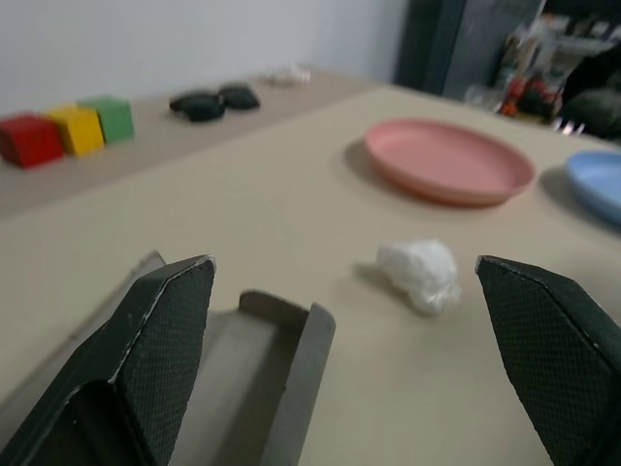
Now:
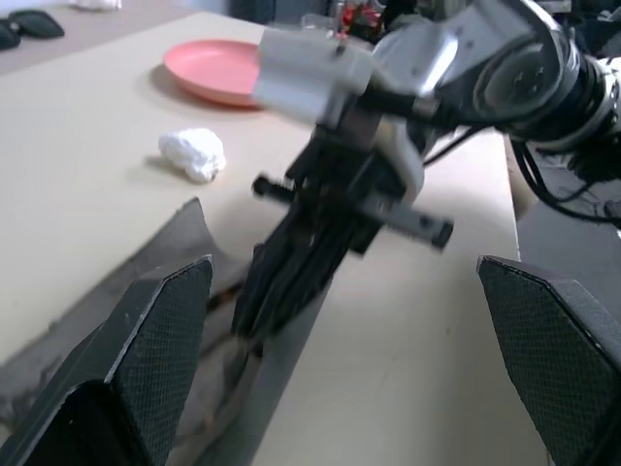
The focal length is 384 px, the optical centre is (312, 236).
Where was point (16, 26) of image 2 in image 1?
[222, 98]
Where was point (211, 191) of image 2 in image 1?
[441, 328]
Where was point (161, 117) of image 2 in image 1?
[364, 210]
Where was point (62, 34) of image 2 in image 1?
[258, 105]
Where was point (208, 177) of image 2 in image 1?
[438, 308]
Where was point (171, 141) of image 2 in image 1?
[398, 256]
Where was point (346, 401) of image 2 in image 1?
out of view
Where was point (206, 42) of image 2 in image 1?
[403, 121]
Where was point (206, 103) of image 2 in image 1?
[410, 195]
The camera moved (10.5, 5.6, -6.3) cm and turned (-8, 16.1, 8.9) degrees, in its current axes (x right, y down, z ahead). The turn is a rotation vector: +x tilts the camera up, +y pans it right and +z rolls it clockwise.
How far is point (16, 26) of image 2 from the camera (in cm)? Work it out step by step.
Match in image 1: (222, 98)
Lens distortion: too large to triangulate
Depth by eye ≈ 51.4 cm
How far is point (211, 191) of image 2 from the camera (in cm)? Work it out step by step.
Match in image 1: (441, 328)
Lens distortion: small
With the camera's turn undone = (441, 328) rotated by (8, -16.1, -8.9) degrees = (335, 258)
Shift in x = 335 - 211 = 124 px
Pixels from centre = 335 - 312 = 23 px
Depth = (focal length * move right - pixels from centre * move ahead) / shift = (384 * 10.5 - 23 * (-6.3)) / 124 = (4032 - (-144.9)) / 124 = 4176.9 / 124 = 33.7 cm
